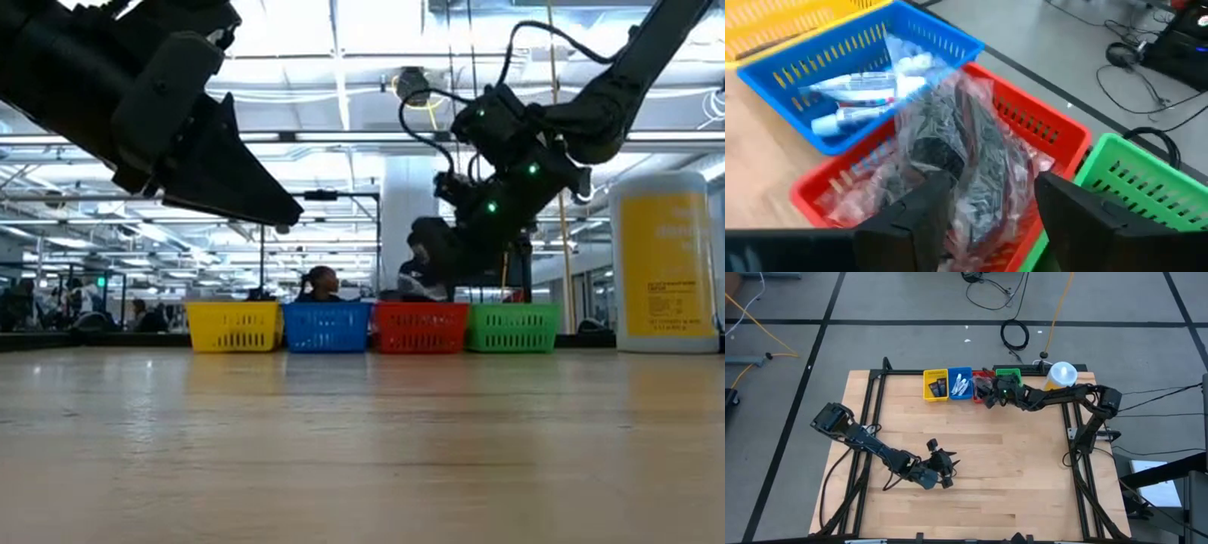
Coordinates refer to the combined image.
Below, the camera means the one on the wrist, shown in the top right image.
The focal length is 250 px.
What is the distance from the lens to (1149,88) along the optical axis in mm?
1770

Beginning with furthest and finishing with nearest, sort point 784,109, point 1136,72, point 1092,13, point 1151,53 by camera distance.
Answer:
point 1092,13
point 1151,53
point 1136,72
point 784,109

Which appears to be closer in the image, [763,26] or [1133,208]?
[1133,208]

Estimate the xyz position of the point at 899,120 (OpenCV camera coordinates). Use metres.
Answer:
(-0.041, -0.011, 0.147)

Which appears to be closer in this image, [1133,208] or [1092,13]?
[1133,208]

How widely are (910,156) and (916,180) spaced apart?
1.4cm

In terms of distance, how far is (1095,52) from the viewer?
1.958 m

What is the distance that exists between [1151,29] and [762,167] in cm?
307.0

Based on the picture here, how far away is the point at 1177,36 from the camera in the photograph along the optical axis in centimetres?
187.6

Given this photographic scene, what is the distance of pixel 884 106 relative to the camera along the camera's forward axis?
0.190 metres

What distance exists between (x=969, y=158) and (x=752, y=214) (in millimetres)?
150

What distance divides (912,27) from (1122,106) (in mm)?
1732

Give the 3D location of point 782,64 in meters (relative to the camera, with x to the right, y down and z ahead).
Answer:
(-0.136, -0.054, 0.179)

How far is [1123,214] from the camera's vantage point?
65mm

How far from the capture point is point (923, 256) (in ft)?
0.222

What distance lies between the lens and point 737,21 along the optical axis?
0.767 ft

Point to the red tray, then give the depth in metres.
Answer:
(1042, 129), 0.180 metres

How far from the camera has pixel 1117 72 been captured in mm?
1832
